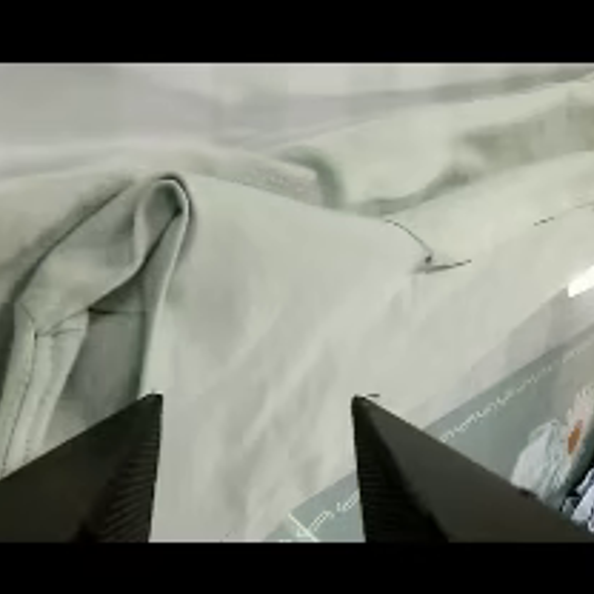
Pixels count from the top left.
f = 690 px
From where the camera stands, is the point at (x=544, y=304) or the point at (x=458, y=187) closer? The point at (x=458, y=187)
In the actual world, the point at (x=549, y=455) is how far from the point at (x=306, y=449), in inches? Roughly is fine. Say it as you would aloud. Sixteen inches
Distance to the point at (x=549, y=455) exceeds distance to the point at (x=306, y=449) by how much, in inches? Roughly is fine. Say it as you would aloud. Thirteen inches
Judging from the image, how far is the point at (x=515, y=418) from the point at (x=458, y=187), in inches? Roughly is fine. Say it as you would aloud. Ten inches
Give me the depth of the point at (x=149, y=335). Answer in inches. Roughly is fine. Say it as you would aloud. Ten inches
